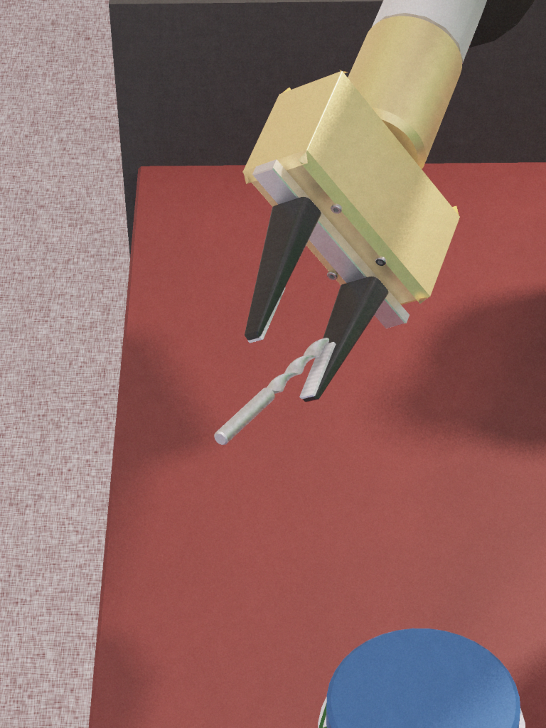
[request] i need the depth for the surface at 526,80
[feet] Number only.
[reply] 4.2
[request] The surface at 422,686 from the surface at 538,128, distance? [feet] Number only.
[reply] 1.7
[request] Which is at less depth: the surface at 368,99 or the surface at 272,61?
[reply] surface at 368,99
